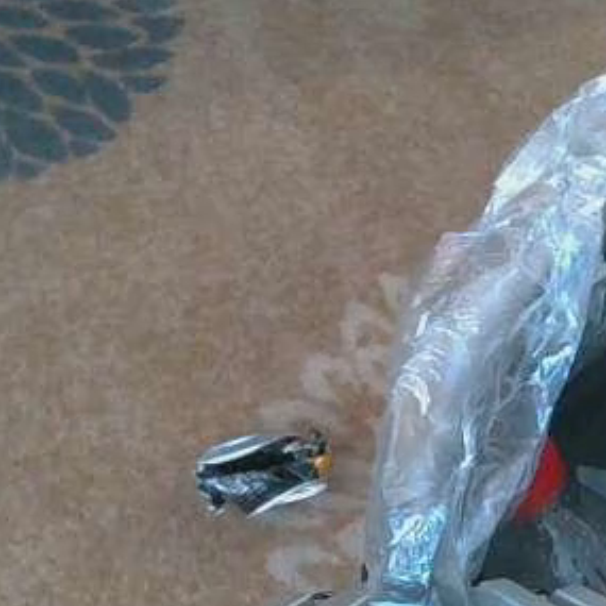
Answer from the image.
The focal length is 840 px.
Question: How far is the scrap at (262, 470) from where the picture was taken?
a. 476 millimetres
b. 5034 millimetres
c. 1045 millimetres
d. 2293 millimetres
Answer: a. 476 millimetres

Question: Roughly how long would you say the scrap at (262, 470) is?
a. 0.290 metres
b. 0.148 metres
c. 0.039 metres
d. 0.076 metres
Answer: d. 0.076 metres

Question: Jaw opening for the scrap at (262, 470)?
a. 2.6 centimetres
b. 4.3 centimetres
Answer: b. 4.3 centimetres

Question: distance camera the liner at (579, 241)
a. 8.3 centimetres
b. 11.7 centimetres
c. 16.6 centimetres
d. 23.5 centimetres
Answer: c. 16.6 centimetres

